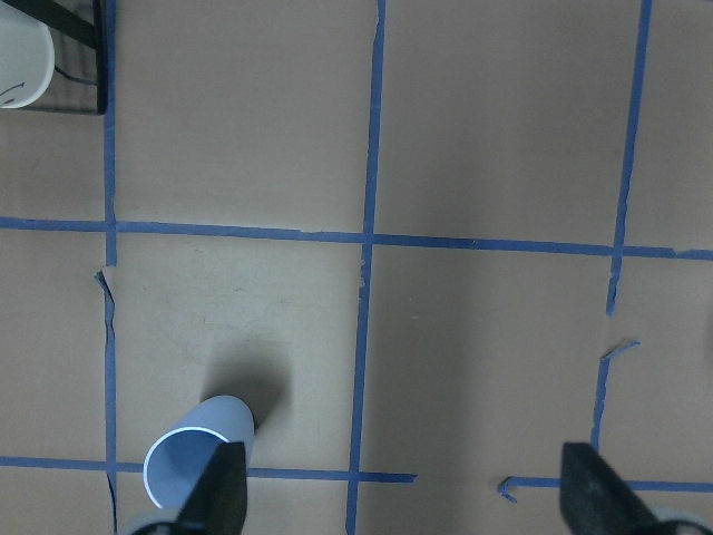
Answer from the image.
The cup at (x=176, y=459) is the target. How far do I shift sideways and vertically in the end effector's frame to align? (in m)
Left by 0.171 metres, down by 0.137 metres.
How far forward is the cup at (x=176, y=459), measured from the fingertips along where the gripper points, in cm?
About 26.7 centimetres.
